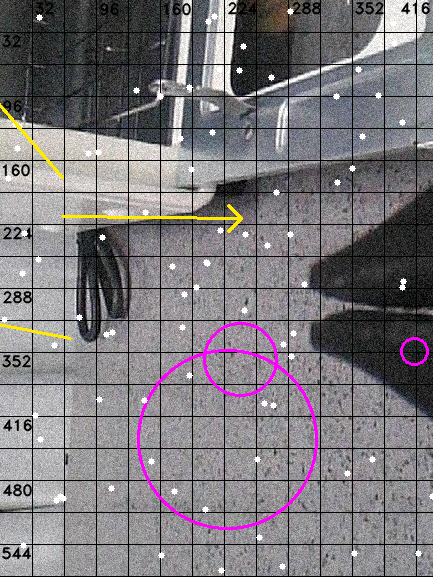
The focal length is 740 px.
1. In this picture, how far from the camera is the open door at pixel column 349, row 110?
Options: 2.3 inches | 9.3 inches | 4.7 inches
9.3 inches
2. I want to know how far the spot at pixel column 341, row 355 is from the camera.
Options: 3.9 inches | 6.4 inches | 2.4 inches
3.9 inches
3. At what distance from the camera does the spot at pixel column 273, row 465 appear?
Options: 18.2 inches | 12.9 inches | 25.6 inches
12.9 inches
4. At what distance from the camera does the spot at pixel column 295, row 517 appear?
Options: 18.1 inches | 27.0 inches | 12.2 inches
12.2 inches
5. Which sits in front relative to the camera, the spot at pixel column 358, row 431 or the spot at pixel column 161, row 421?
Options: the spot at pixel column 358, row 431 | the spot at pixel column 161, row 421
the spot at pixel column 358, row 431
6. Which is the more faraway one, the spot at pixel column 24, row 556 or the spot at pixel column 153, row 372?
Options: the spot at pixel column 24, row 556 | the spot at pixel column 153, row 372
the spot at pixel column 24, row 556
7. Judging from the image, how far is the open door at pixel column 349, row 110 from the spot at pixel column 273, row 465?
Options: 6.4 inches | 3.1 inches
6.4 inches
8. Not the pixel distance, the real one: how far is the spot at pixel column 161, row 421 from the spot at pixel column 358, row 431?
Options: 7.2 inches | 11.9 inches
7.2 inches
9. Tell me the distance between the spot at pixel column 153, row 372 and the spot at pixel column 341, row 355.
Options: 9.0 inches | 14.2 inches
14.2 inches
